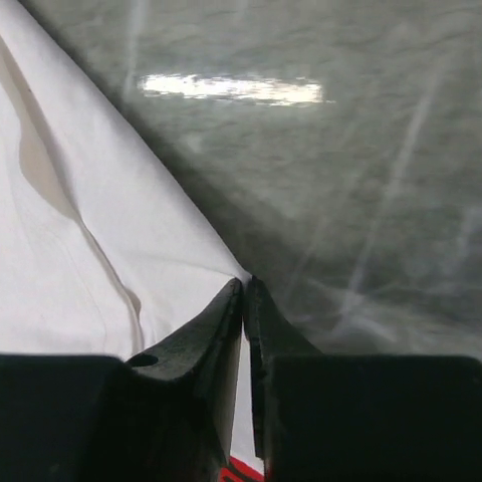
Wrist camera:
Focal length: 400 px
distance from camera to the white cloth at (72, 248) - 193 mm
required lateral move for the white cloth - left
